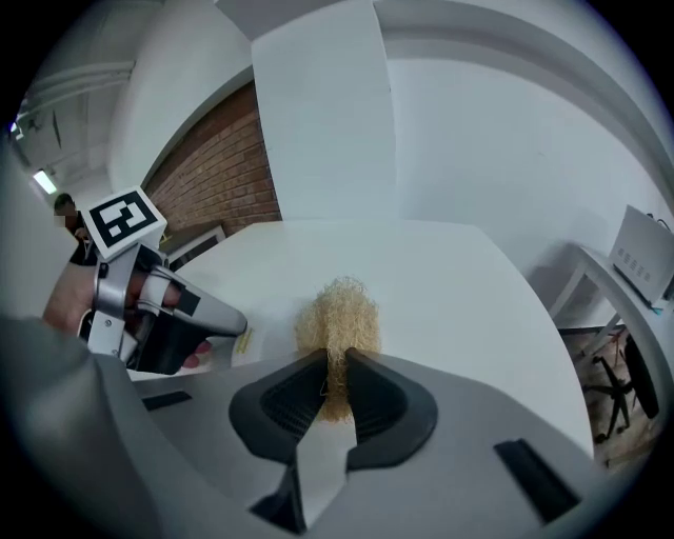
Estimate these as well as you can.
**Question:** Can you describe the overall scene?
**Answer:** A gripper holds a bundle of tan, fibrous material over a white table, while a hand operates another gripper on the left. The room has white walls with a section of brick, and a side table with a pale device on it stands at the right.

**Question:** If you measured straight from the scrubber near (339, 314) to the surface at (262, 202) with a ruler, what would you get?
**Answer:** 873 millimetres

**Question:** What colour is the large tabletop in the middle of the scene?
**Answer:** The tabletop is white.

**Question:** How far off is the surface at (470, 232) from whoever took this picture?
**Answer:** 323 millimetres

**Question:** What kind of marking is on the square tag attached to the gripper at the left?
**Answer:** It has a blocky black-and-white square pattern, like a fiducial marker.

